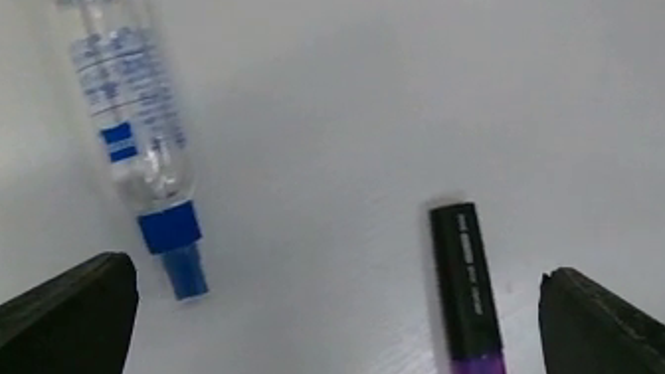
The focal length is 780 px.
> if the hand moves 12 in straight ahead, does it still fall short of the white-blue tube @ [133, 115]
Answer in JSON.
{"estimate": false}
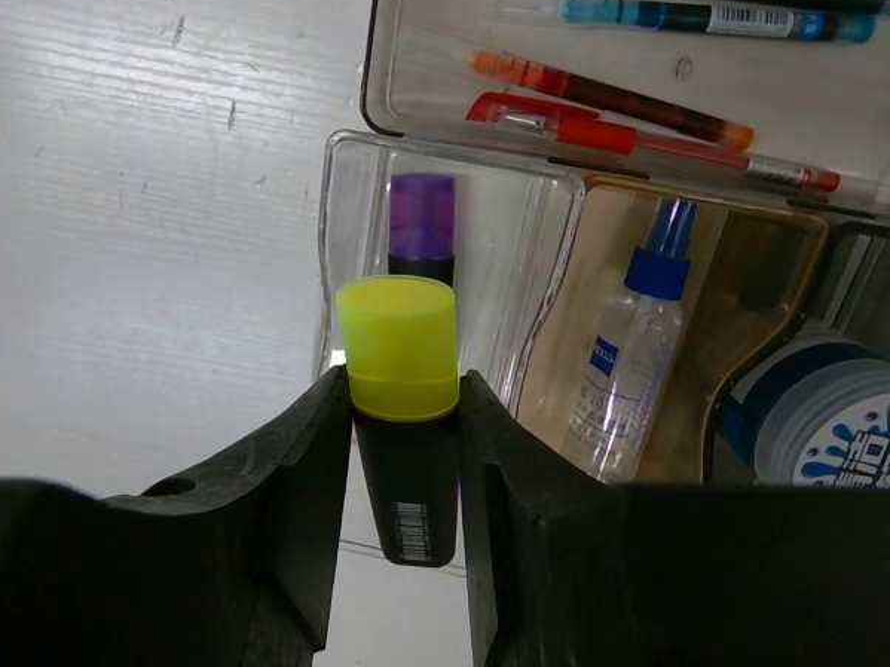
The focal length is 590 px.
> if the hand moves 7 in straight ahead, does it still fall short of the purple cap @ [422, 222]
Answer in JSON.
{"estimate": false}
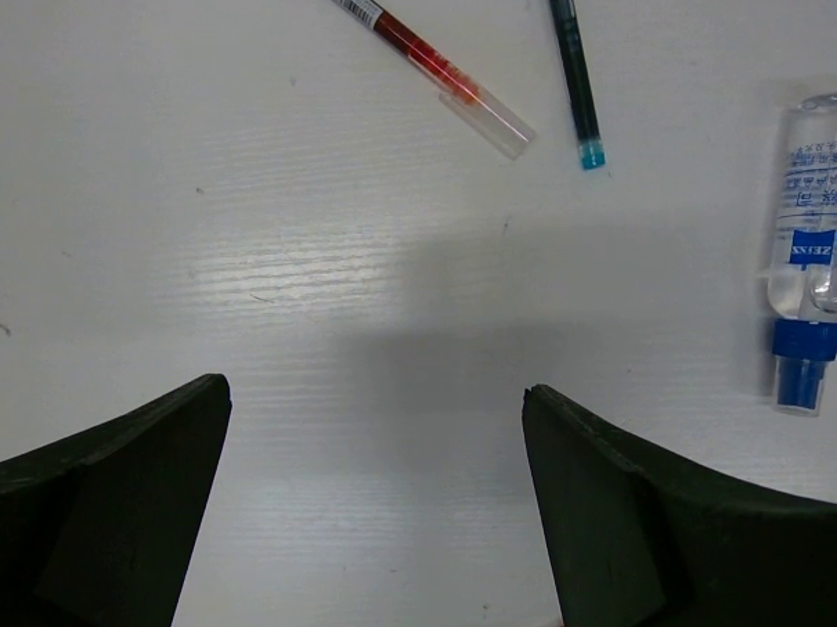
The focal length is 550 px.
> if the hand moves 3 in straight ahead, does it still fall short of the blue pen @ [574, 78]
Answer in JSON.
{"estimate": true}
